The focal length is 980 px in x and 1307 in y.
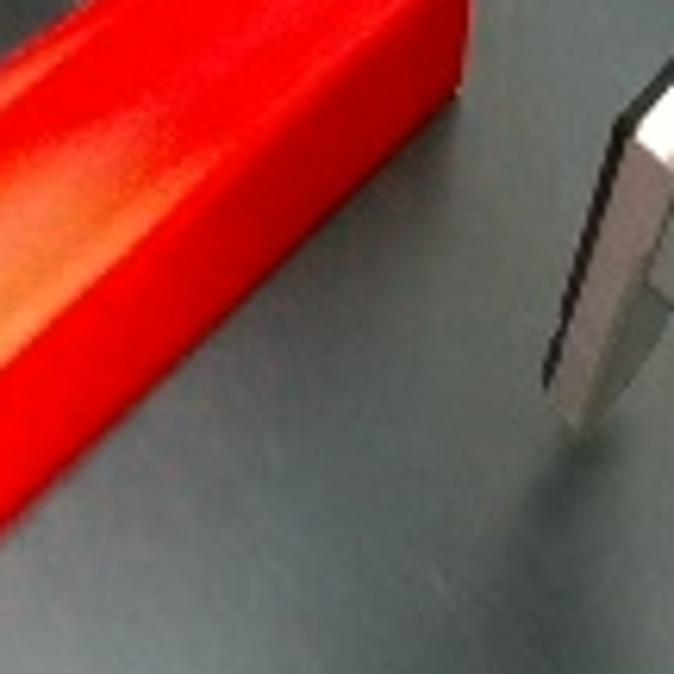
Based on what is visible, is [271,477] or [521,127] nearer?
[271,477]

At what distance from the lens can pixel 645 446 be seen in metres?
0.140

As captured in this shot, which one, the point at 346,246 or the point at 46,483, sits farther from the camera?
the point at 346,246

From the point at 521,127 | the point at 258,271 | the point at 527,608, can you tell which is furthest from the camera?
the point at 521,127

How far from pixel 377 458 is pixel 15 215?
2.31 inches

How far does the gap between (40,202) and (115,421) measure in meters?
0.027

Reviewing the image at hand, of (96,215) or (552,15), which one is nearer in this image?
(96,215)

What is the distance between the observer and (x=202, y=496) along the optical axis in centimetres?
13.5

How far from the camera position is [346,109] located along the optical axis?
0.154m

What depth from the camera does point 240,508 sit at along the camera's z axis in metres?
0.134

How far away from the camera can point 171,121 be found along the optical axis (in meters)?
0.153

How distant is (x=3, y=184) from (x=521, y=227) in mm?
82

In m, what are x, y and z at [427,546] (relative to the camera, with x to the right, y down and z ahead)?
(0.012, 0.021, 0.132)

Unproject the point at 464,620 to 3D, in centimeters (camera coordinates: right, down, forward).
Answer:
(1.6, 2.7, 12.6)

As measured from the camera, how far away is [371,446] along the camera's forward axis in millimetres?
139

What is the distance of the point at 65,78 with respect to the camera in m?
0.147

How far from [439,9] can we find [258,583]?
79mm

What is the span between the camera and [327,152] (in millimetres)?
154

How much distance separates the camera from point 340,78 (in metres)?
0.150

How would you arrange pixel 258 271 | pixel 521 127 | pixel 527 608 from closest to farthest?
pixel 527 608, pixel 258 271, pixel 521 127

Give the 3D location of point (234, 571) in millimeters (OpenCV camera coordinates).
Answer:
(-14, 23, 129)

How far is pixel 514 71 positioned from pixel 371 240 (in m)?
0.043

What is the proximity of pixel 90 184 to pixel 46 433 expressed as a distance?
0.102ft
